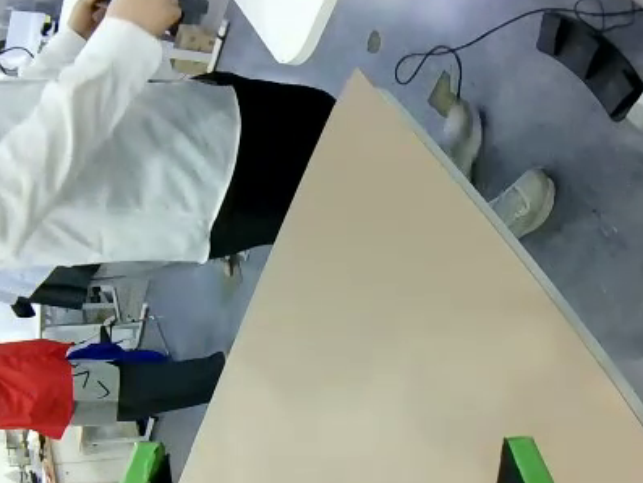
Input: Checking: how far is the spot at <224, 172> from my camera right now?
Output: 85.3 cm from the camera.
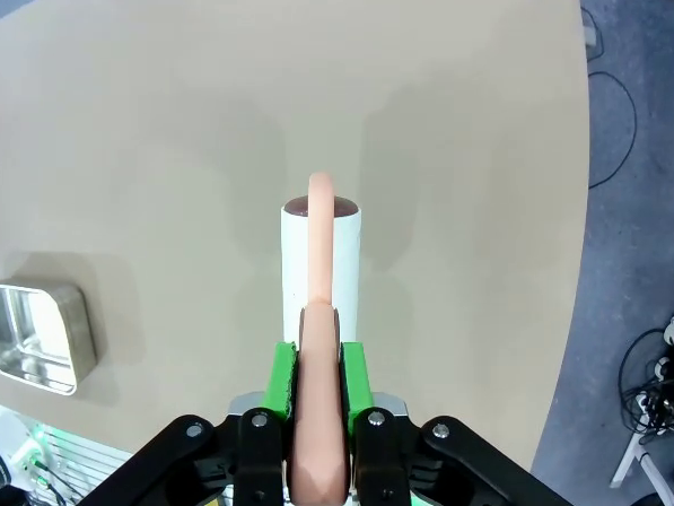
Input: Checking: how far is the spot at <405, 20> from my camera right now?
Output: 30.7 cm from the camera.
